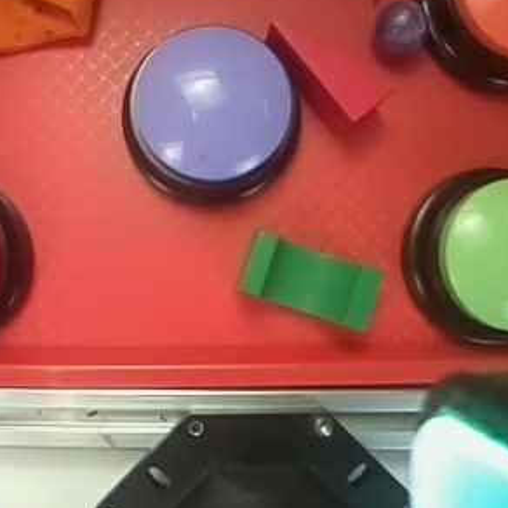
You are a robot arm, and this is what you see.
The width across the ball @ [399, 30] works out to 24 mm.
